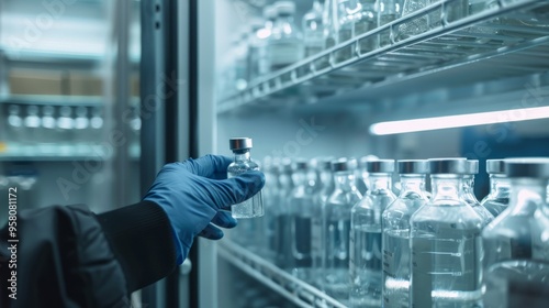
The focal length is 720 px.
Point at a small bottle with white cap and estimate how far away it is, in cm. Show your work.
Pixel: (241, 168)
Edges: (238, 138), (249, 217)
Size in pixels = sqrt((249 - 238)**2 + (217 - 138)**2) = 80 px
Physical size ~ 9.0 cm
Depth = focal length * physical size / size in pixels = 720 * 9.0 / 80 = 81.0 cm
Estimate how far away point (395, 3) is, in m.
0.724
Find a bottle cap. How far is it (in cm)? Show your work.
Pixel: (448, 165)
Edges: (429, 165), (466, 165)
Size in pixels = 466 - 429 = 37 px
Physical size ~ 3.1 cm
Depth = focal length * physical size / size in pixels = 720 * 3.1 / 37 = 60.3 cm
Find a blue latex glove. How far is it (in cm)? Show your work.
Pixel: (201, 197)
Edges: (167, 213), (259, 172)
Size in pixels = sqrt((259 - 167)**2 + (213 - 172)**2) = 101 px
Physical size ~ 10.7 cm
Depth = focal length * physical size / size in pixels = 720 * 10.7 / 101 = 76.3 cm
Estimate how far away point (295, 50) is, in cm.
99.6
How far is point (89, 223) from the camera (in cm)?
68.9
